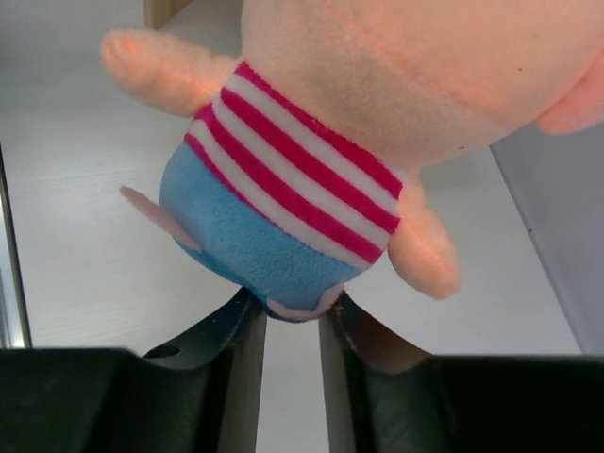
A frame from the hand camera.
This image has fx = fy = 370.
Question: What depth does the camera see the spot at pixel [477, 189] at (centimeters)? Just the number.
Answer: 61

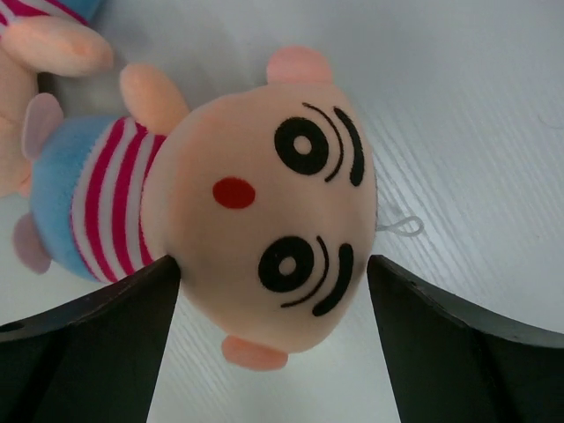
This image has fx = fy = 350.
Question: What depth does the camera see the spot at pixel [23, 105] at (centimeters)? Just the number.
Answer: 16

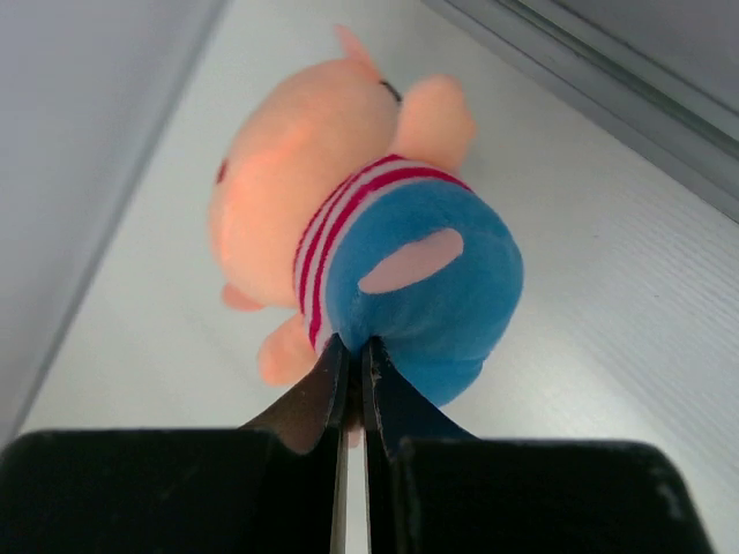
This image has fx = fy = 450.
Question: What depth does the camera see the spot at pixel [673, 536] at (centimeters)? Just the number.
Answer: 3

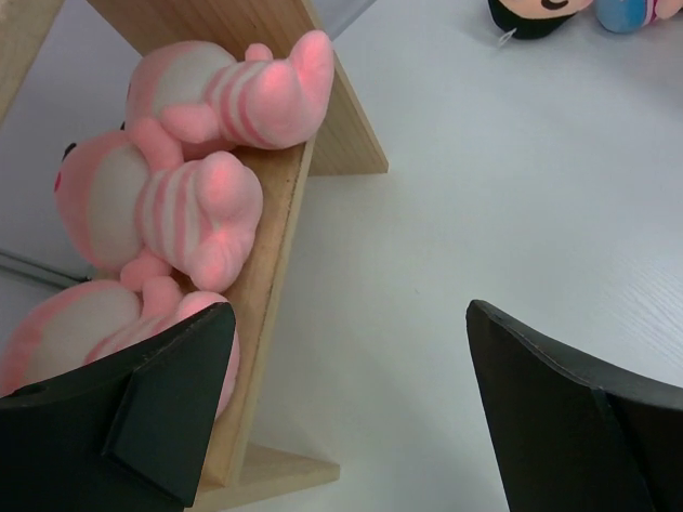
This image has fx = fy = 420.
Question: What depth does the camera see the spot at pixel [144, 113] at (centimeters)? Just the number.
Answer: 32

